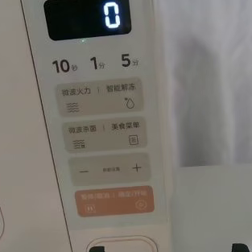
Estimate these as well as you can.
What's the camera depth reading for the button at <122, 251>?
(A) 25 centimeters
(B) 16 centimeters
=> (A)
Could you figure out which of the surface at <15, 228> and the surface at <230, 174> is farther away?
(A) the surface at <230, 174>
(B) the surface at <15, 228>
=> (A)
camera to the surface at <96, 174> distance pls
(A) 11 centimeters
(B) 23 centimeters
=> (B)
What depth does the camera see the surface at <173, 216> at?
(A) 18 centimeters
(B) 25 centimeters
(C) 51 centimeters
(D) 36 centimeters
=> (D)
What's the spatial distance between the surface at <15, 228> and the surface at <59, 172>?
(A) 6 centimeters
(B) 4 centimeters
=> (A)
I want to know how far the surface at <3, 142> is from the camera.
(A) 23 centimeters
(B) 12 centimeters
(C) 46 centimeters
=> (A)
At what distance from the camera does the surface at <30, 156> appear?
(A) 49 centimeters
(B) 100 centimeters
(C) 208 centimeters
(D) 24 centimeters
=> (D)
